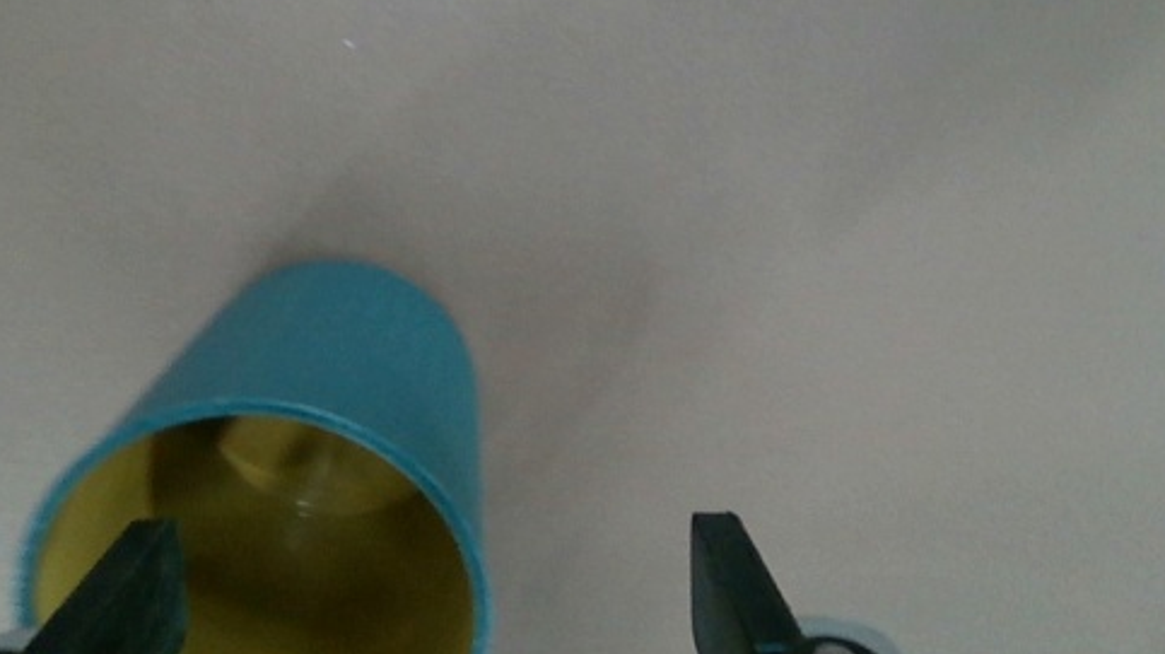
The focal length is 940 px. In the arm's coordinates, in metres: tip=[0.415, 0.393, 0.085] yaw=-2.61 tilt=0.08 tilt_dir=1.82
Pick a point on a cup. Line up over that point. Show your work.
Cup: pixel (307, 445)
Spot straight below the gripper: (444, 477)
Gap right in the picture ≈ -0.041 m
Gap up in the picture ≈ -0.023 m (measured parallel to the ground, though from here the point appears above the landing spot)
Picture right, in the arm's axes = (cos(yaw), sin(yaw)) = (cos(-2.61), sin(-2.61)) = (-0.862, -0.507)
Picture up, in the arm's axes = (-sin(yaw), cos(yaw)) = (0.507, -0.862)
Move = gap right × picture right + gap up × picture up = -0.041 × (-0.862, -0.507) + (-0.023) × (0.507, -0.862) = (0.024, 0.041) m
New position = tip + move = (0.415, 0.393) + (0.024, 0.041) = (0.439, 0.434) m
Distance to move = √(0.024² + 0.041²) = 0.048 m
Lined up before moving (within 0.02 m)? 0.048 ≥ 0.02, so no
